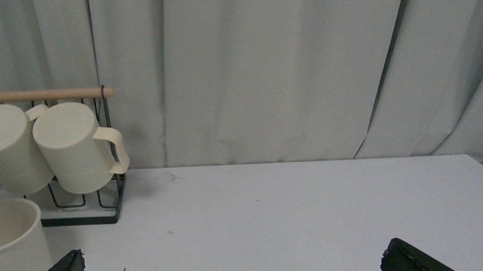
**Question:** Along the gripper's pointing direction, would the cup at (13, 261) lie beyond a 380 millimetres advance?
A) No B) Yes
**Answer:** A)

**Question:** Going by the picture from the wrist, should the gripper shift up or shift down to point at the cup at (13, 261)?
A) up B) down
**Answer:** B)

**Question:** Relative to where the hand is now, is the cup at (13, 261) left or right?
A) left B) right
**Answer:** A)

